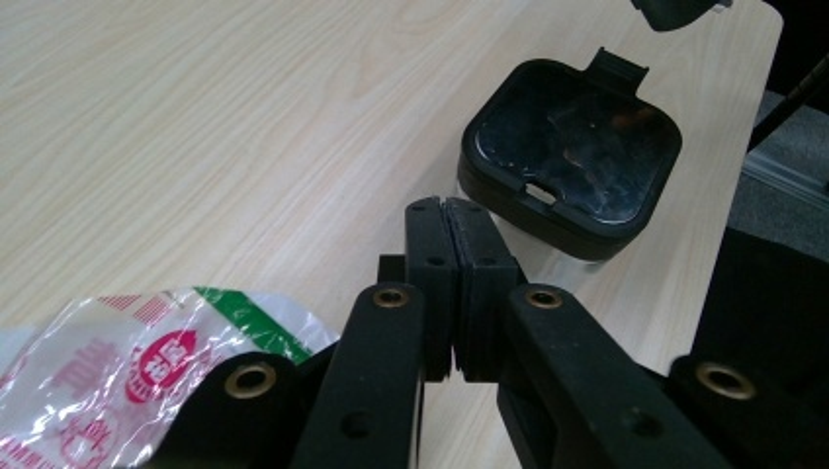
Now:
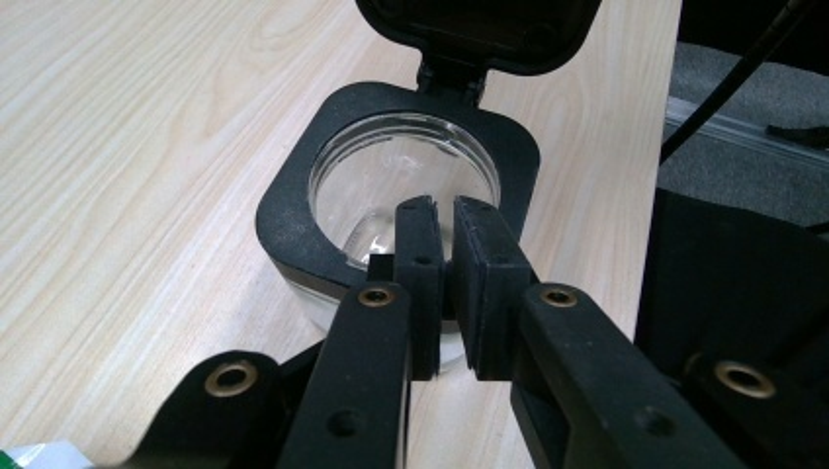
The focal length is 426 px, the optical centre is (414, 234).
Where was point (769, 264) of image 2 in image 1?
[819, 296]
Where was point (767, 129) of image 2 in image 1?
[825, 186]
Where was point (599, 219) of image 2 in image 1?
[680, 218]
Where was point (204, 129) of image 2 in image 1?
[353, 91]
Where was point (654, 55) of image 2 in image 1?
[745, 88]
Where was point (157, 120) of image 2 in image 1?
[314, 77]
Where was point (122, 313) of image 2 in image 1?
[286, 224]
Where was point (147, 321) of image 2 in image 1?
[306, 233]
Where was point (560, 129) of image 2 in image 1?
hidden
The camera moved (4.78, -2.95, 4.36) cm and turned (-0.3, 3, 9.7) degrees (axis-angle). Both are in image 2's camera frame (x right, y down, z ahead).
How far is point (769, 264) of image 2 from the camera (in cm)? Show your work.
Same point in image 1: (819, 296)
Lens distortion: small
Without the rotation = (819, 296) rotated by (0.3, -3, -9.7) degrees = (783, 227)
Shift in y = 227 - 264 = -37 px
Pixels from centre = 227 - 234 = -7 px
Depth = (focal length * move down - pixels from centre * move ahead) / shift = (426 * (-2.95) - (-7) * 4.36) / (-37) = (-1256.7 - (-30.52)) / (-37) = -1226.18 / (-37) = 33.1 cm
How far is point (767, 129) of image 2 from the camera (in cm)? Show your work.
Same point in image 1: (825, 186)
Lens distortion: small
Without the rotation = (825, 186) rotated by (0.3, -3, -9.7) degrees = (771, 122)
Shift in y = 122 - 129 = -7 px, too small to triangulate
Depth by eye: about 107.1 cm
